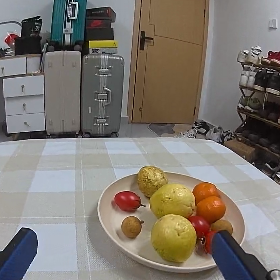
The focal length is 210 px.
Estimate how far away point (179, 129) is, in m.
2.613
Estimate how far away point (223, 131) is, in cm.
229.5
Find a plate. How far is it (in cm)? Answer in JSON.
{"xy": [237, 217], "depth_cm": 30.6}
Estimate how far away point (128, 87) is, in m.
2.465
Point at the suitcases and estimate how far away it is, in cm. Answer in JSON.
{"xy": [103, 91], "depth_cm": 176.1}
